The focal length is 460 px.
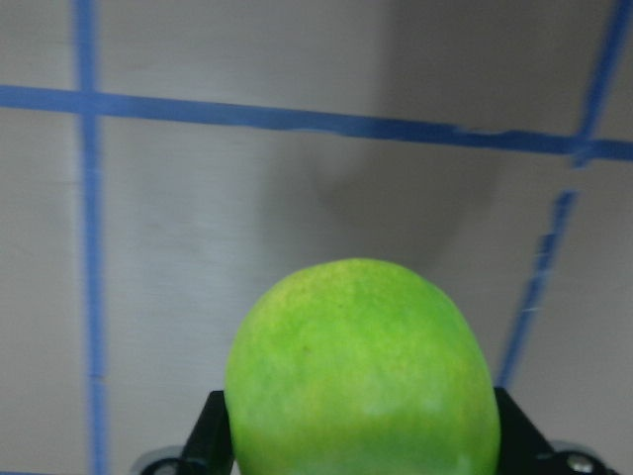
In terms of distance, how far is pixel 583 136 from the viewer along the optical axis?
8.75 inches

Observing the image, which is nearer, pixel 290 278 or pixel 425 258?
pixel 290 278

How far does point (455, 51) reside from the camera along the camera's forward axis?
206mm

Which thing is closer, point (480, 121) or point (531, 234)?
point (480, 121)

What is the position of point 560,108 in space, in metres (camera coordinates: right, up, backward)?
(0.114, 0.061, -0.217)

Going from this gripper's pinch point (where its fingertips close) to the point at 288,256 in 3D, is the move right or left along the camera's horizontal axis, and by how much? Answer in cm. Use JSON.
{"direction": "left", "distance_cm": 2.9}

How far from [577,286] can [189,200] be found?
21.4 cm

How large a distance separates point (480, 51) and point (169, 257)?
0.18 metres

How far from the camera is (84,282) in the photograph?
0.793 feet

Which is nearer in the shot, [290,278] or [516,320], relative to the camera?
[290,278]

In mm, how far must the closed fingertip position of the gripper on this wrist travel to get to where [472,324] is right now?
124

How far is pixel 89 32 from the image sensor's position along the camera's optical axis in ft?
0.65

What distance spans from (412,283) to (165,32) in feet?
0.49

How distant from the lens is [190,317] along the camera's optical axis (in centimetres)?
25.2

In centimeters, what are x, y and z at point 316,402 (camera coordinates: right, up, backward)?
(-0.1, -4.6, -12.6)

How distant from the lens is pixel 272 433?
12.5cm

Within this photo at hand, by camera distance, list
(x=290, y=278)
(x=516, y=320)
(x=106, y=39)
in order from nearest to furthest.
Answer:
(x=290, y=278) → (x=106, y=39) → (x=516, y=320)

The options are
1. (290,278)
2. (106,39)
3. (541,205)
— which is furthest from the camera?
(541,205)

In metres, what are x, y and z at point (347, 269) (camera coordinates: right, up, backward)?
(0.009, -0.011, -0.154)

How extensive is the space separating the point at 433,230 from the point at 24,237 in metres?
0.21

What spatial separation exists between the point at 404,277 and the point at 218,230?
0.11m

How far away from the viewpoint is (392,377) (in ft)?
0.42

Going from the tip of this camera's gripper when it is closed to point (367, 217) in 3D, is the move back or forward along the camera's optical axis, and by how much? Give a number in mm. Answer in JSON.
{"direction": "forward", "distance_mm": 73}

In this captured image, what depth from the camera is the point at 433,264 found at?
245 millimetres

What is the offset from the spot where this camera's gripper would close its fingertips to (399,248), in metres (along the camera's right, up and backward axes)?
(0.029, 0.052, -0.080)

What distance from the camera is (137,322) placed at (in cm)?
25.2

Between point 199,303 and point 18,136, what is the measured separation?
0.12 meters
